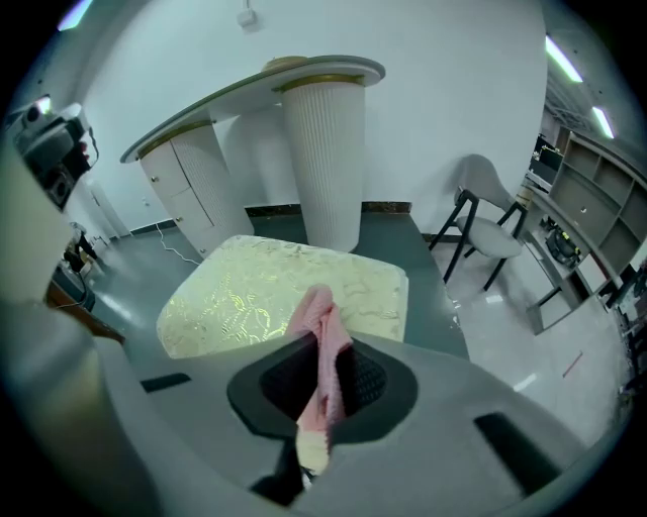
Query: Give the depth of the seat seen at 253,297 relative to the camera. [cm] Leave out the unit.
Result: 17.6
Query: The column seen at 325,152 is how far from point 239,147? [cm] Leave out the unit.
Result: 76.4
